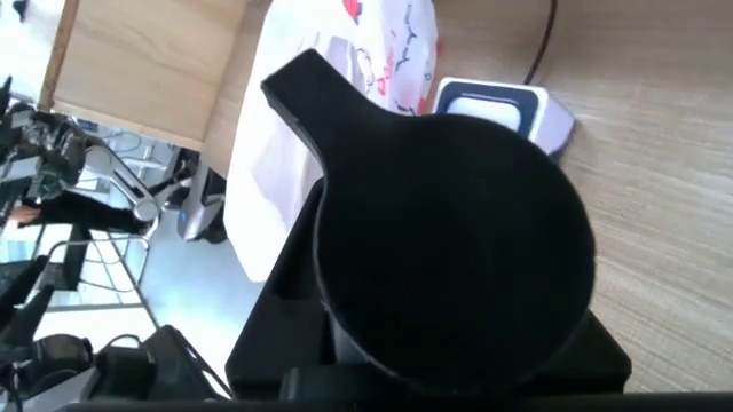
> Measure the straight-line distance from the point at x=707, y=214 to the point at x=632, y=85. Measure in cm. Answer in a sentence.
It comes to 10.5 cm.
> Which object lies further away from the lens, the point at x=707, y=214 or the point at x=499, y=16? Answer in a sentence.
The point at x=499, y=16 is further away.
> Measure the straight-line distance from the point at x=499, y=16 to the point at x=653, y=218. Measure in cm. Tell me briefly.
About 23.1 cm apart.
> Depth estimate for the point at x=272, y=234, please. Measure in cm. Tell me briefly.
Roughly 46.9 cm.
> Distance of the point at x=272, y=234 relative to the point at x=189, y=141? Measure in cm. Tell me briefly.
Somewhere around 41.0 cm.
